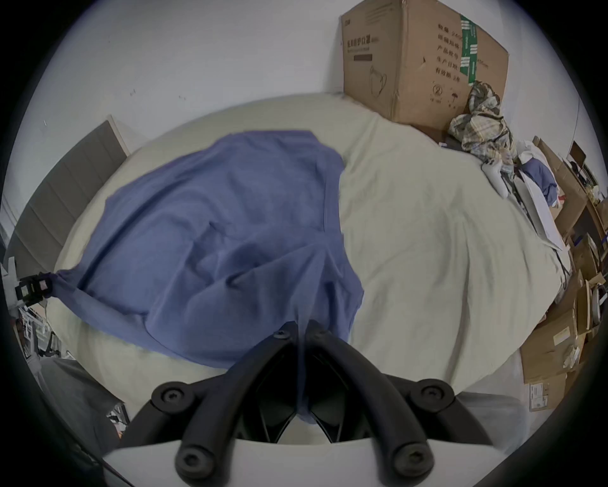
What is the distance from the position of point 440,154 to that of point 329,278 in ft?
1.33

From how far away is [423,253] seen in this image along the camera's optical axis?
0.581 feet

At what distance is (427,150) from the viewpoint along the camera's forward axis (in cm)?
31.5

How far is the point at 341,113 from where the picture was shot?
466 millimetres

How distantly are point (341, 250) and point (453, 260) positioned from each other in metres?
0.14

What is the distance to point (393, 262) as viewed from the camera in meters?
0.17

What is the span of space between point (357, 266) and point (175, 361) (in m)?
0.21

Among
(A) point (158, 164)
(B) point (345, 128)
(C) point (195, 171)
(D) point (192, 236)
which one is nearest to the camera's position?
(D) point (192, 236)

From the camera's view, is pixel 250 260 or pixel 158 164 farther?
pixel 158 164

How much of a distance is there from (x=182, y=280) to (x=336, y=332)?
162mm

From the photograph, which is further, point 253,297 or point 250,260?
point 250,260

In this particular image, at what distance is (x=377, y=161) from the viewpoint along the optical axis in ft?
0.92

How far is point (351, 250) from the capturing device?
0.607ft

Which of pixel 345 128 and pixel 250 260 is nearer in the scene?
pixel 250 260

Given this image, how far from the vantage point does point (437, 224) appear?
0.20 meters

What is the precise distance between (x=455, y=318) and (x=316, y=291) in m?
0.15

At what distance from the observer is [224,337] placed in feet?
0.44

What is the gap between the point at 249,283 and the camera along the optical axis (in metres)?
0.16

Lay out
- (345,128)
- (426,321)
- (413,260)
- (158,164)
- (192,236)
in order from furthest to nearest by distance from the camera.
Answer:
(158,164) → (345,128) → (192,236) → (413,260) → (426,321)

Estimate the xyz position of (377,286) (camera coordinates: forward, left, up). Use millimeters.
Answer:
(162, -71, -41)

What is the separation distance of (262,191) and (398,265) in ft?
0.63

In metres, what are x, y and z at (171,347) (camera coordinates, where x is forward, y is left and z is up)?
(0.124, 0.129, -0.101)

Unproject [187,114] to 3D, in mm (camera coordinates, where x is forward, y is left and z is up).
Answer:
(743, 698, 774)
